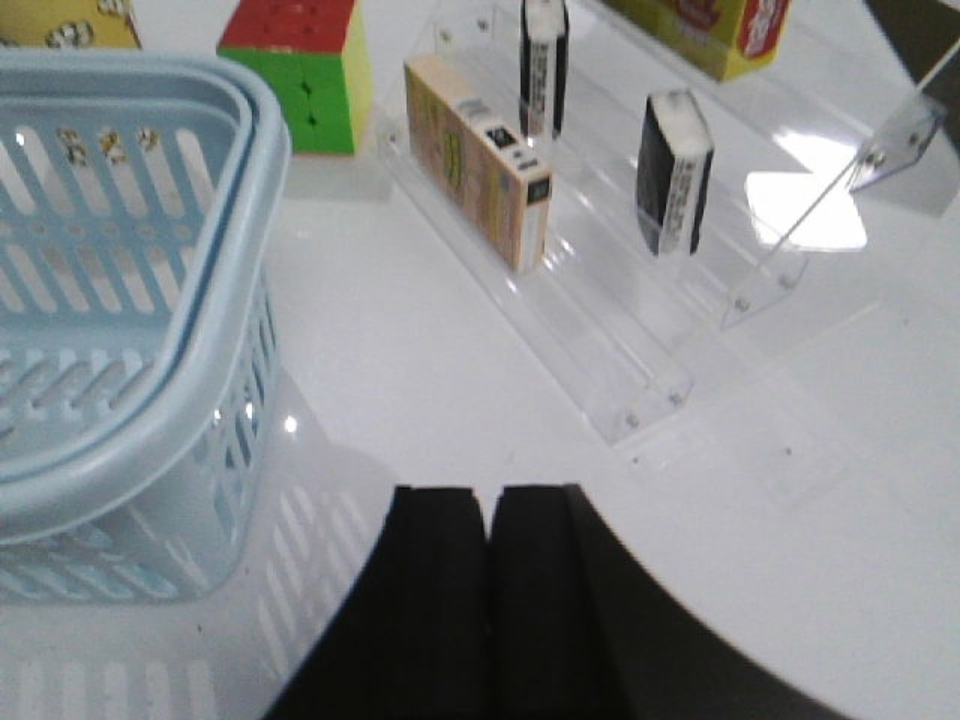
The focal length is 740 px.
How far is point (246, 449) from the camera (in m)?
0.377
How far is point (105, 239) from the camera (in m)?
0.402
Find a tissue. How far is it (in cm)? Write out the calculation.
Location: (674, 171)
Edge pixels: (664, 253), (684, 89)
Apparent span = sqrt((684 - 664)^2 + (253 - 89)^2) = 165 px
Actual span ≈ 8.5 cm
Depth = focal length * actual span / apparent span = 740 * 8.5 / 165 = 38.1 cm
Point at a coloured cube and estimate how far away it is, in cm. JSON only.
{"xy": [302, 68], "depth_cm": 52.1}
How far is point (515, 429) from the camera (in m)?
0.431
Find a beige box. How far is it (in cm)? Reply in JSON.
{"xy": [477, 158], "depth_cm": 47.1}
